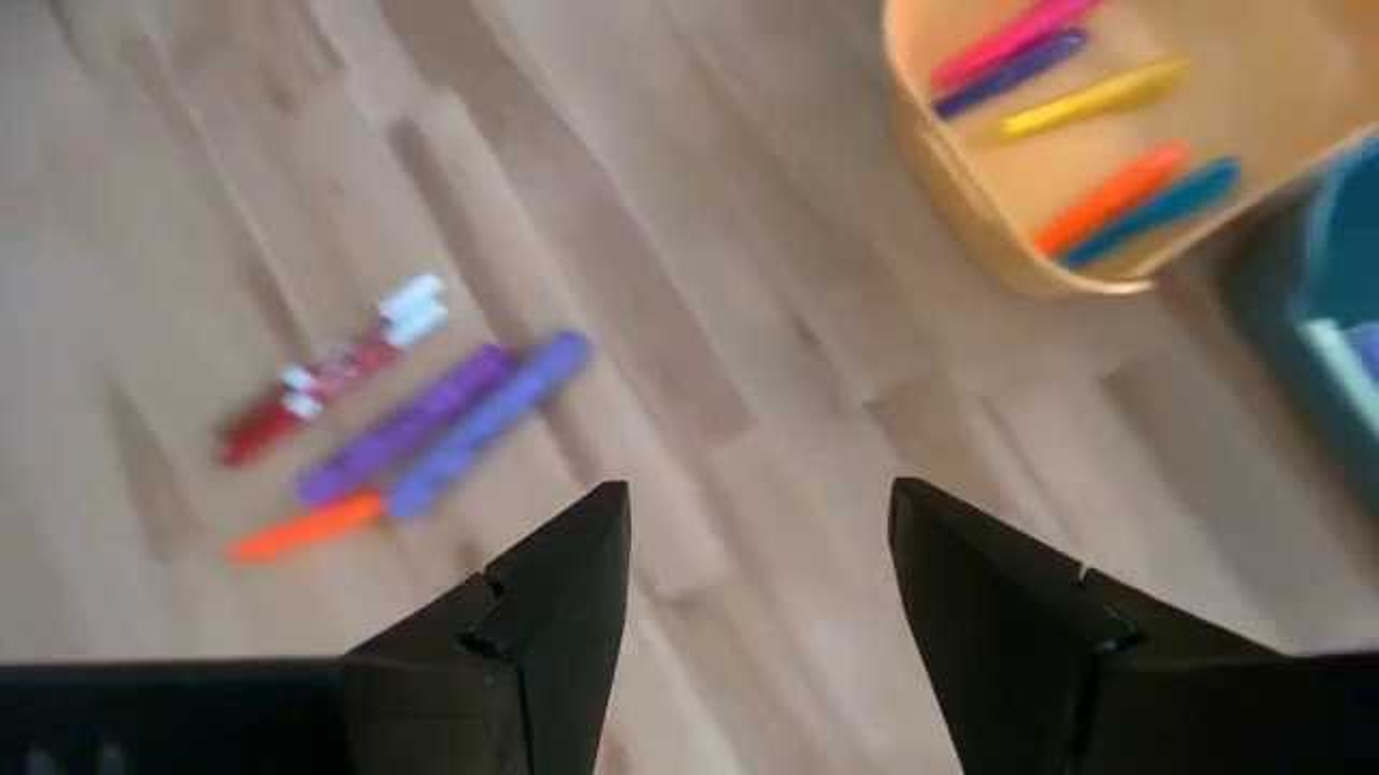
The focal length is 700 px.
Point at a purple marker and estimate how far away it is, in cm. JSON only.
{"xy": [477, 375], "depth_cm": 32.9}
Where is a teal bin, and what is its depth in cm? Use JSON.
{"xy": [1300, 289], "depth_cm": 24.0}
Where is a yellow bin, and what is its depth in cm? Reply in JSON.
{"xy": [1272, 106], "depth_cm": 30.0}
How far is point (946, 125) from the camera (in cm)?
32.1
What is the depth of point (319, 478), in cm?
33.3
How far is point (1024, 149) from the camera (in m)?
0.315
